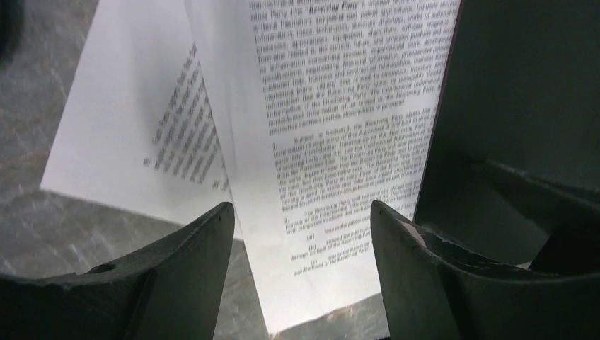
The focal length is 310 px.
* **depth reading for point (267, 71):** 141 mm
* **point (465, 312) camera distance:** 61 mm
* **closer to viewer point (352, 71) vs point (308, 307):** point (352, 71)
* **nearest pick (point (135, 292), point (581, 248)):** point (135, 292)
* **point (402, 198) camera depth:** 202 mm
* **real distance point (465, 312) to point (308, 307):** 172 mm
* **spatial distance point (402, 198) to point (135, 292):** 172 mm
